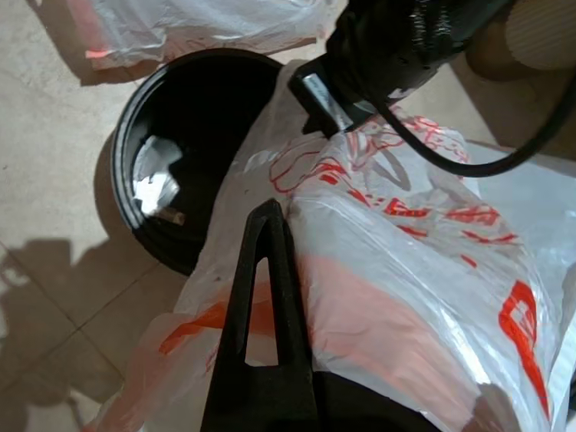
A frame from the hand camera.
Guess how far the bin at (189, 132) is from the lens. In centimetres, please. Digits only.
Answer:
76.5
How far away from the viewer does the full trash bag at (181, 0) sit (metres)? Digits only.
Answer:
0.582
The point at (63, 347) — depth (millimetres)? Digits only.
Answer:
728
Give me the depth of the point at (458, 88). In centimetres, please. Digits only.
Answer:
95.9
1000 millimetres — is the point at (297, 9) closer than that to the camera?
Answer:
Yes.
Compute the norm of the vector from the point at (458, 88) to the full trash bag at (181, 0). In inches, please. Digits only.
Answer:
22.6
